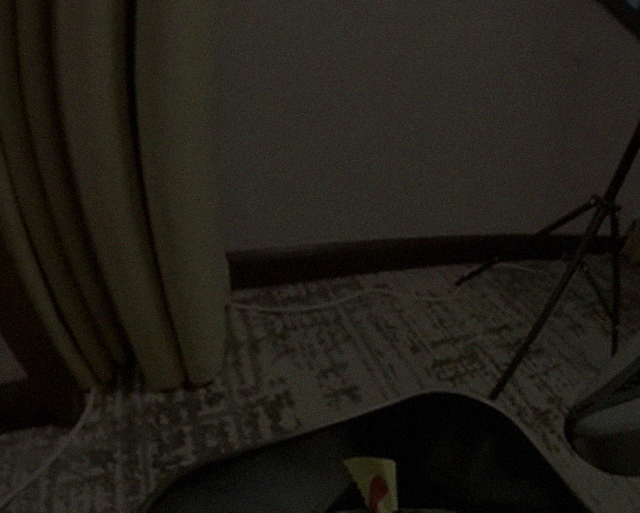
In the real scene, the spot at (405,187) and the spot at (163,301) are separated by twenty-five inches, point to point.
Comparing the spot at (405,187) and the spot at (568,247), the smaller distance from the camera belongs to the spot at (405,187).
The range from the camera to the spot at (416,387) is twenty-four inches.
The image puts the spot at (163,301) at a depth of nineteen inches.
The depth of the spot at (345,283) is thirty-five inches.
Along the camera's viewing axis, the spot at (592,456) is three inches out.
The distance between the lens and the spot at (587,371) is twenty-six inches.
